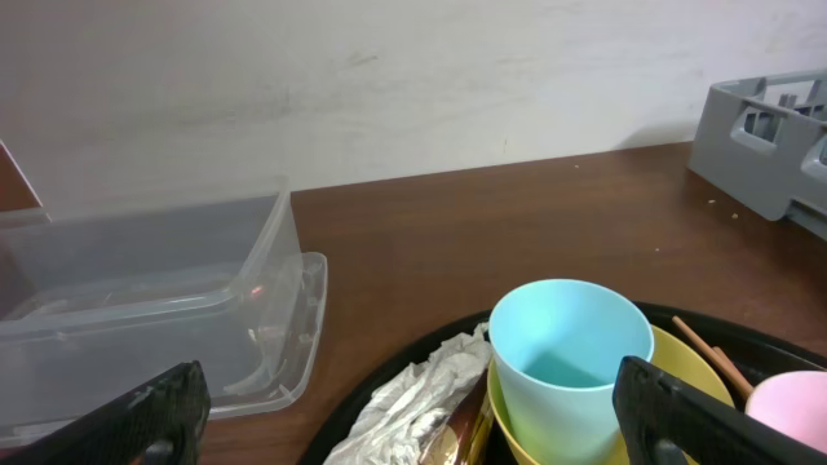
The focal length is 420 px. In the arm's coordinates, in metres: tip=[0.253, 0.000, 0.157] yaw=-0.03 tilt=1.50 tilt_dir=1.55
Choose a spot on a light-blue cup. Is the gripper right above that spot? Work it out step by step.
Light-blue cup: pixel (570, 327)
Going straight down, the gripper lands: below the image
Gap right in the image ≈ 0.078 m
Gap up in the image ≈ 0.120 m
Image right, in the arm's axes = (cos(yaw), sin(yaw)) = (cos(-0.03), sin(-0.03)) = (1.000, -0.030)
Image up, in the arm's axes = (-sin(yaw), cos(yaw)) = (0.030, 1.000)
Move = gap right × image right + gap up × image up = 0.078 × (1.000, -0.030) + 0.120 × (0.030, 1.000) = (0.082, 0.118) m
Target = tip + move = (0.253, 0.000) + (0.082, 0.118) = (0.335, 0.118) m
Length of the move = √(0.082² + 0.118²) = 0.144 m
Lined up (within 0.02 m)? 0.144 ≥ 0.02, so no
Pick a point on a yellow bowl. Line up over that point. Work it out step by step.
Yellow bowl: pixel (676, 359)
Going straight down, the gripper lands: below the image
Gap right in the image ≈ 0.136 m
Gap up in the image ≈ 0.105 m
Image right, in the arm's axes = (cos(yaw), sin(yaw)) = (cos(-0.03), sin(-0.03)) = (1.000, -0.030)
Image up, in the arm's axes = (-sin(yaw), cos(yaw)) = (0.030, 1.000)
Move = gap right × image right + gap up × image up = 0.136 × (1.000, -0.030) + 0.105 × (0.030, 1.000) = (0.139, 0.101) m
Target = tip + move = (0.253, 0.000) + (0.139, 0.101) = (0.392, 0.101) m
Length of the move = √(0.139² + 0.101²) = 0.172 m
Lined up before the move (within 0.02 m)? 0.172 ≥ 0.02, so no
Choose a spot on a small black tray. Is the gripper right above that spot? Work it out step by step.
Small black tray: pixel (765, 355)
Going straight down, the gripper lands: below the image
Gap right in the image ≈ 0.210 m
Gap up in the image ≈ 0.129 m
Image right, in the arm's axes = (cos(yaw), sin(yaw)) = (cos(-0.03), sin(-0.03)) = (1.000, -0.030)
Image up, in the arm's axes = (-sin(yaw), cos(yaw)) = (0.030, 1.000)
Move = gap right × image right + gap up × image up = 0.210 × (1.000, -0.030) + 0.129 × (0.030, 1.000) = (0.214, 0.123) m
Target = tip + move = (0.253, 0.000) + (0.214, 0.123) = (0.467, 0.123) m
Length of the move = √(0.214² + 0.123²) = 0.247 m
Lined up (within 0.02 m)? 0.247 ≥ 0.02, so no
